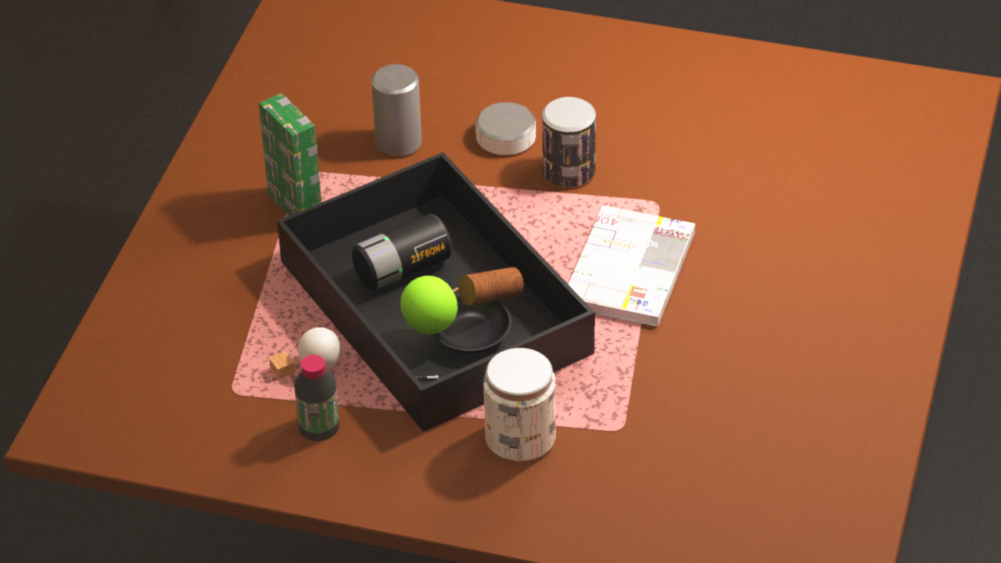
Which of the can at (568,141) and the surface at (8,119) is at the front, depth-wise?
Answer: The can at (568,141).
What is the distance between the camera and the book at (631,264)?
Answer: 11.6 ft.
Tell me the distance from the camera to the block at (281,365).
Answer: 11.2 ft.
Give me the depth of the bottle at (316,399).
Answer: 10.8 ft.
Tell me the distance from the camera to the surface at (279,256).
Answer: 11.8 ft.
